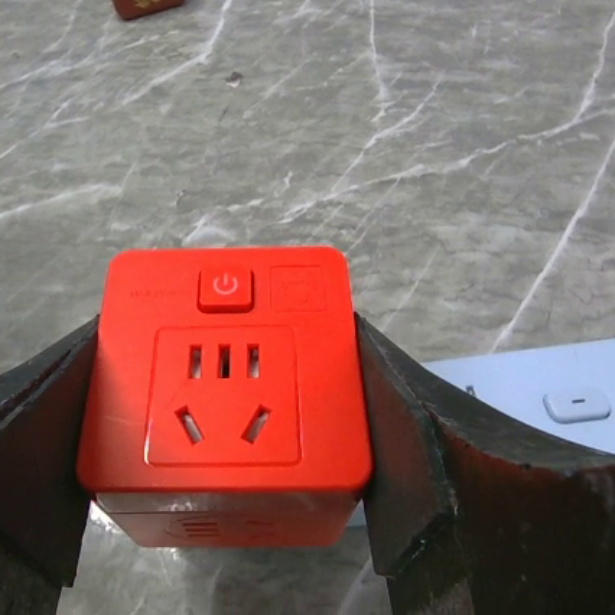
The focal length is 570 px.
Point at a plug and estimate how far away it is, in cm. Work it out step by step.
Pixel: (225, 435)
Opposite edges: (87, 400), (363, 395)
Size in pixels = sqrt((363 - 87)**2 + (400 - 395)**2) = 276 px
Physical size ~ 5.7 cm
Distance = focal length * physical size / size in pixels = 570 * 5.7 / 276 = 11.8 cm
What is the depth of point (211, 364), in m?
0.121
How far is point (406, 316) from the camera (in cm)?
22.1
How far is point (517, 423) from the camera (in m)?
0.084
